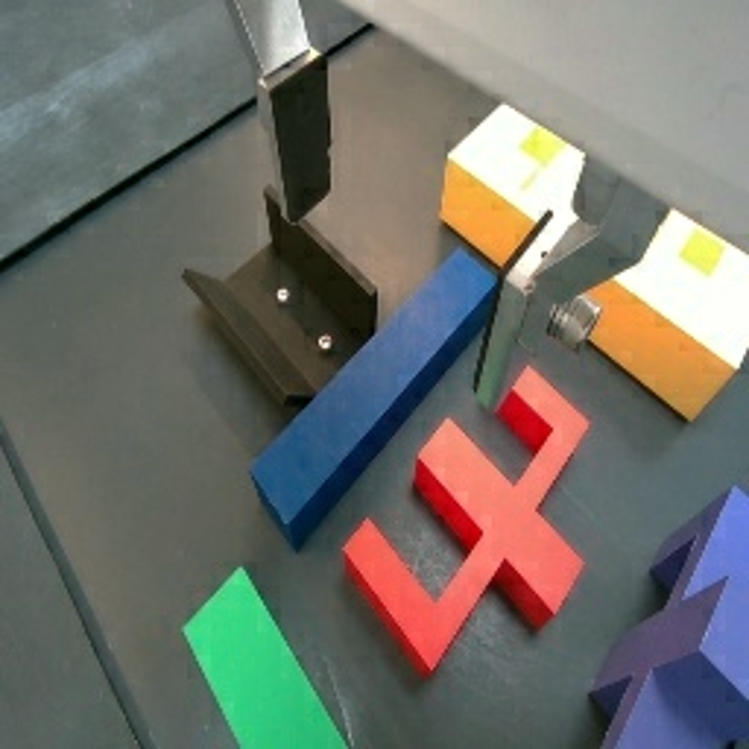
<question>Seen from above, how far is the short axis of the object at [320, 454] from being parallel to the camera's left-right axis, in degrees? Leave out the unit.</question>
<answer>43</answer>
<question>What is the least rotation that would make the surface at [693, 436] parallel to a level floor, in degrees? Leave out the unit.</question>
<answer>0</answer>
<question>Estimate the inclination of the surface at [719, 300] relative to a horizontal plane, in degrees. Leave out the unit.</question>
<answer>1</answer>
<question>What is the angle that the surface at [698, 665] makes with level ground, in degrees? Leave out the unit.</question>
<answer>87</answer>
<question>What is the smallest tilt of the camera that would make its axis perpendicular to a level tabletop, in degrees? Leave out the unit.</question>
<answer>34</answer>
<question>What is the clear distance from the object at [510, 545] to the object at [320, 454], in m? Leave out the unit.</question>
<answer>0.025</answer>
